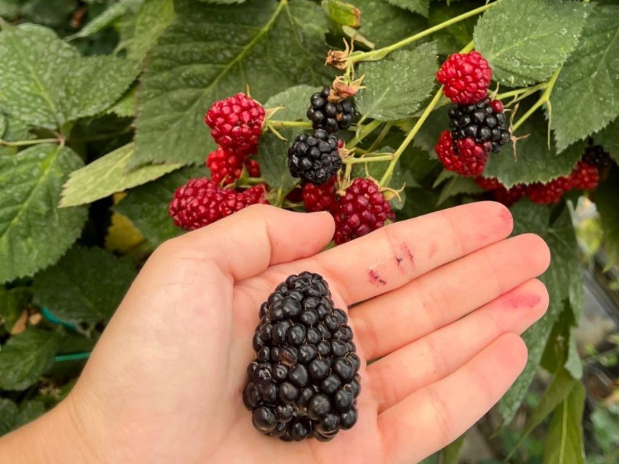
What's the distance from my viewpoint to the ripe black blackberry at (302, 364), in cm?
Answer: 23.5 cm.
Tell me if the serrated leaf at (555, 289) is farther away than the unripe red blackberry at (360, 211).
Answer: Yes.
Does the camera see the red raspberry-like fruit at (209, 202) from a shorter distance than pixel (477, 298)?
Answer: Yes.
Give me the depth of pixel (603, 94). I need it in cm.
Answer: 26.8 cm.
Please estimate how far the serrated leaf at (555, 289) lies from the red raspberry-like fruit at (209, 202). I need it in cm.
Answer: 15.2 cm.
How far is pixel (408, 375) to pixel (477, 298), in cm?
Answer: 3.9 cm.
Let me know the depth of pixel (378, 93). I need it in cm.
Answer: 25.4 cm.
